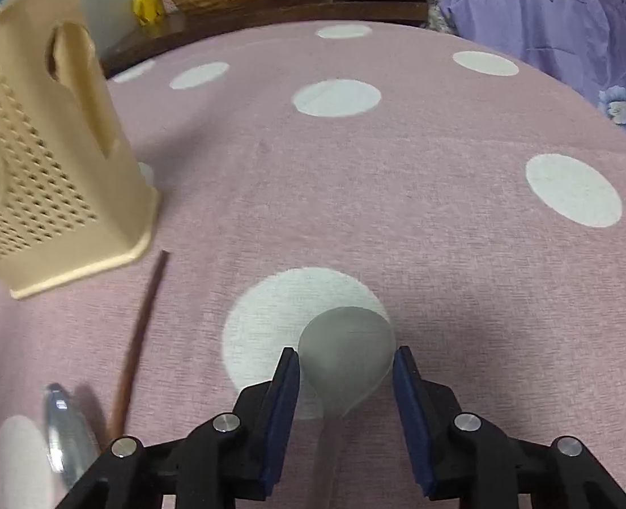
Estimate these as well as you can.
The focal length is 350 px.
point <468, 331> depth from viewpoint: 13.2 cm
point <217, 16> camera depth: 59.4 cm
point <605, 344> range from camera: 11.3 cm
point <72, 304> observed depth: 17.4 cm
camera range to point <259, 19>: 55.9 cm
point <429, 359> vs point <525, 218> farther: point <525, 218>
point <468, 331> / point <605, 344> distance: 7.1 cm
true distance point <217, 16> to point <525, 218>: 72.5 cm
